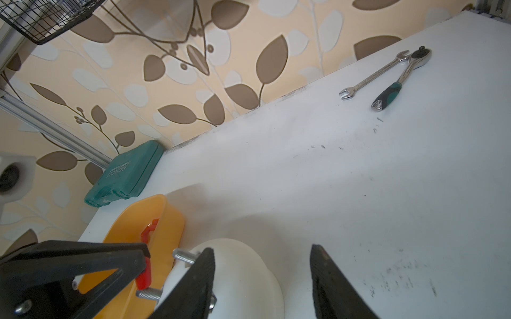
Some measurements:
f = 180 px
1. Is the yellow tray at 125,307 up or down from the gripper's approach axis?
down
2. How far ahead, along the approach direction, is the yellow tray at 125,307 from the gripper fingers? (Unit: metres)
0.065
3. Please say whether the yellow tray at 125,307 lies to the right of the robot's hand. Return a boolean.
false
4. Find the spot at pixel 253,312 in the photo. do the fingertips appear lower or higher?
higher
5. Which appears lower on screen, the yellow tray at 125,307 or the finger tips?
the yellow tray at 125,307
